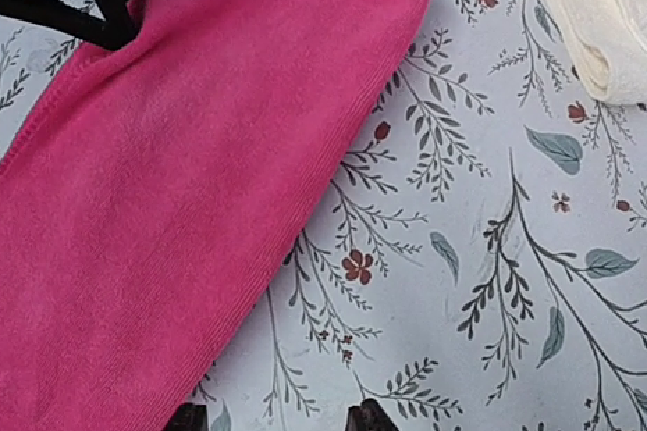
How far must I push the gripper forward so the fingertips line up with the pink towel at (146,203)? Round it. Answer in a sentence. In the gripper's forward direction, the gap from the tips to the pink towel at (146,203) measures 5in.
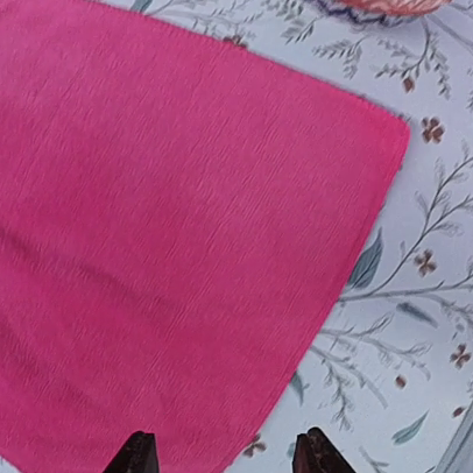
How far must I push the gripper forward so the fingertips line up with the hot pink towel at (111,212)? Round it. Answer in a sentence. In the gripper's forward direction, the gap from the tips to the hot pink towel at (111,212) measures 5in.
